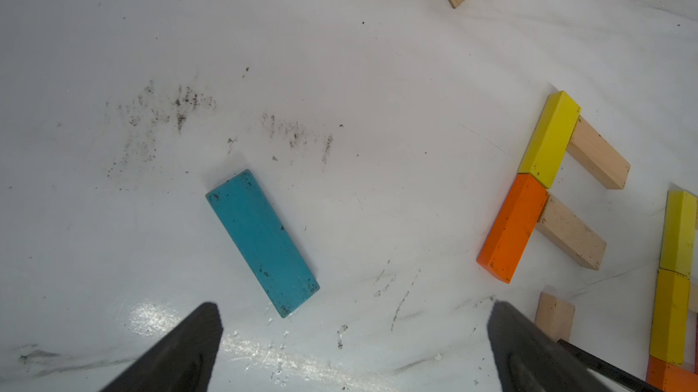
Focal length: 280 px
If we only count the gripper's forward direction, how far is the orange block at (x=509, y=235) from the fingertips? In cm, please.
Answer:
12.7 cm
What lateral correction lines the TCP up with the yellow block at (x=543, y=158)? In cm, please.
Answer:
right: 17.3 cm
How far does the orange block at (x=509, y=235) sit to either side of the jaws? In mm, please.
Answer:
right: 132 mm
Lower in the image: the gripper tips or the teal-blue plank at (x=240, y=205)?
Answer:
the gripper tips
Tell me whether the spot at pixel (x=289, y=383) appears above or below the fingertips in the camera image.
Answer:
below
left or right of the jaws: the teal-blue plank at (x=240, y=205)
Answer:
left
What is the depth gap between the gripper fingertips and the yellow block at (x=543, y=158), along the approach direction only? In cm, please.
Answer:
17.1 cm
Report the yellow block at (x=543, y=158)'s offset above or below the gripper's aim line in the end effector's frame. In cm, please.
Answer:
down: 2.9 cm
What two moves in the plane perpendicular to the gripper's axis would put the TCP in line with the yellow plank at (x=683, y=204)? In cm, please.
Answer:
right: 37.9 cm, down: 10.2 cm
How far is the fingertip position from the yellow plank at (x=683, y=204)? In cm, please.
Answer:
44.4 cm
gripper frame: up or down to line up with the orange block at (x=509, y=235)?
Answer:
down
